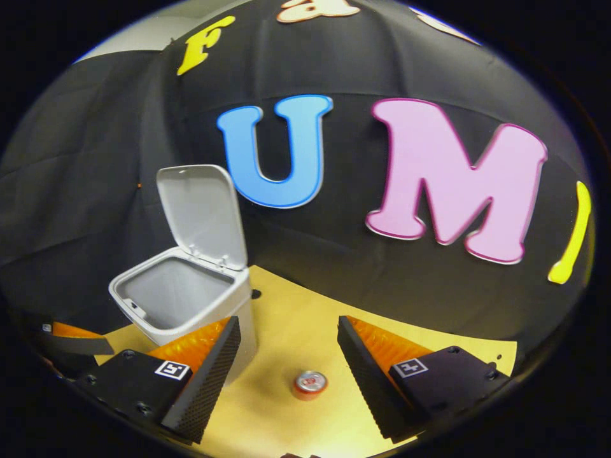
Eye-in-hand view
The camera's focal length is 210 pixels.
distance from camera to the spot at (x=299, y=202)?
(a) 5cm
(b) 22cm
(c) 10cm
(d) 49cm
(d)
the spot at (x=169, y=254) further than 60cm from cam
(a) Yes
(b) No
(b)
what is distance of the spot at (x=261, y=287) to the camera
(a) 70cm
(b) 136cm
(a)
Need depth of the spot at (x=326, y=145) from the camera.
(a) 80cm
(b) 9cm
(c) 19cm
(d) 38cm
(d)
